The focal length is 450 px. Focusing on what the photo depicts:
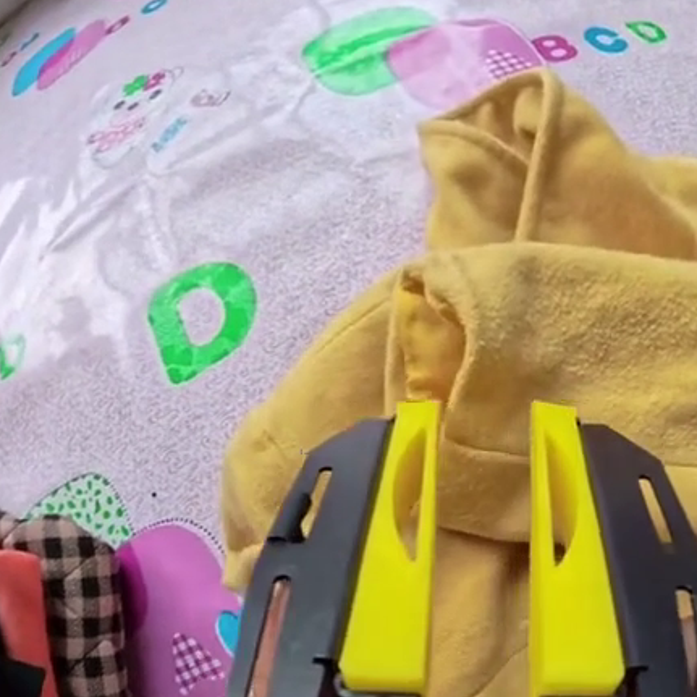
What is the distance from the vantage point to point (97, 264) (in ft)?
1.258

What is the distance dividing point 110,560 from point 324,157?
33.2 centimetres

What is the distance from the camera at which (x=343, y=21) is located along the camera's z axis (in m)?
0.423

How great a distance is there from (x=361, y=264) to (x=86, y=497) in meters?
0.272

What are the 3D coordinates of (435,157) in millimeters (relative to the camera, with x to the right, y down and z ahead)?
(52, -126, 282)

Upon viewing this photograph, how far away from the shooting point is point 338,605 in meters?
0.068

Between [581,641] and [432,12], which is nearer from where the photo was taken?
[581,641]

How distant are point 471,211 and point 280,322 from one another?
14.7 cm

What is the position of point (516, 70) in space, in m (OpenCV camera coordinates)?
(0.136, -0.259, 0.356)

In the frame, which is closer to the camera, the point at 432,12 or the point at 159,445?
the point at 159,445

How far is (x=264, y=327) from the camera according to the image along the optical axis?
321 millimetres

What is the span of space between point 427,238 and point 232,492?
0.192 meters

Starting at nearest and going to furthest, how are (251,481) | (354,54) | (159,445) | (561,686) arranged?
(561,686) → (251,481) → (159,445) → (354,54)

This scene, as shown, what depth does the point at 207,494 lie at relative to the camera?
11.55 inches

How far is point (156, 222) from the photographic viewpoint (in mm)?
380

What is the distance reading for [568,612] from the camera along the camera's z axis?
59 millimetres

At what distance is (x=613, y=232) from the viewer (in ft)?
0.734

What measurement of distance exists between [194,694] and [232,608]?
7.8cm

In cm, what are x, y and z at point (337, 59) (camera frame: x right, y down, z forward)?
(-2.4, -28.0, 40.2)

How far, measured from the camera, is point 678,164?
0.238 metres

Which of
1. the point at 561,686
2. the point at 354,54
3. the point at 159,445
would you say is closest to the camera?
the point at 561,686

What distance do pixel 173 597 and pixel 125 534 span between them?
59mm

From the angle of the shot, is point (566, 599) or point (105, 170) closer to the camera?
point (566, 599)
